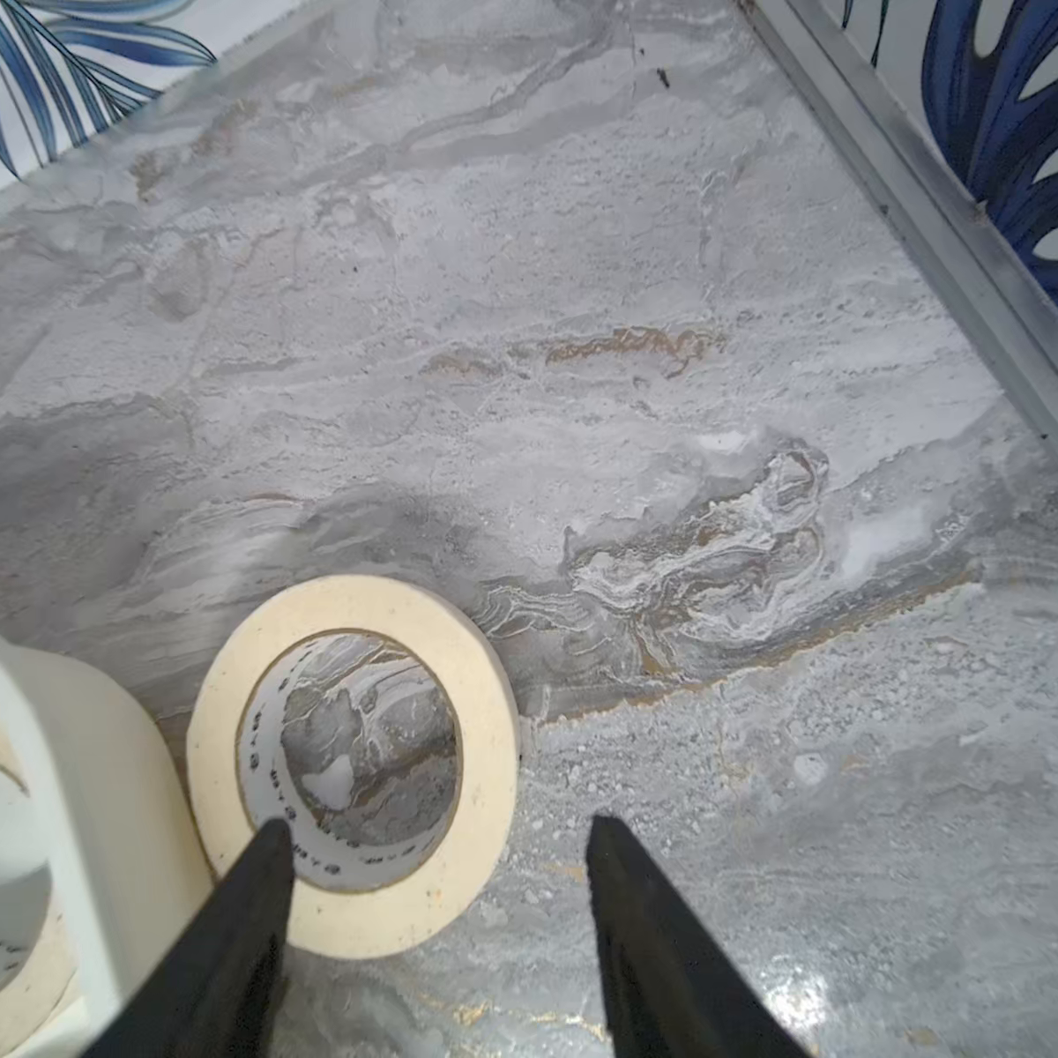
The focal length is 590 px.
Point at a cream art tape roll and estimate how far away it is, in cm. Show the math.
Location: (364, 920)
Endpoints: (187, 767), (517, 767)
Size in pixels = 517 − 187 = 330 px
Actual size ≈ 11.5 cm
Distance = focal length × actual size / size in pixels = 590 × 11.5 / 330 = 20.6 cm
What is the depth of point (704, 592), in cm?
22.7
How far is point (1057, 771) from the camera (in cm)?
20.1
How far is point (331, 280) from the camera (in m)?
0.273
